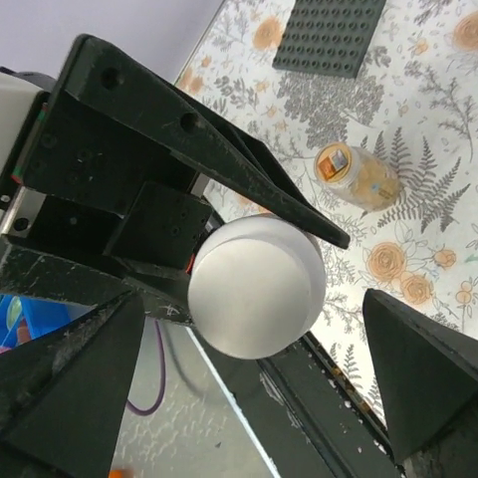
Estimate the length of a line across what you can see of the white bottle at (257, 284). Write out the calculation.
Real span ~ 4.9 cm
Endpoints: (221, 350), (291, 225)
Span in the image = sqrt((291 - 221)**2 + (350 - 225)**2) = 143 px
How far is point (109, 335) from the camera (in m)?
0.113
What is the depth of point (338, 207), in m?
0.479
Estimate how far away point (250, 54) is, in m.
0.606
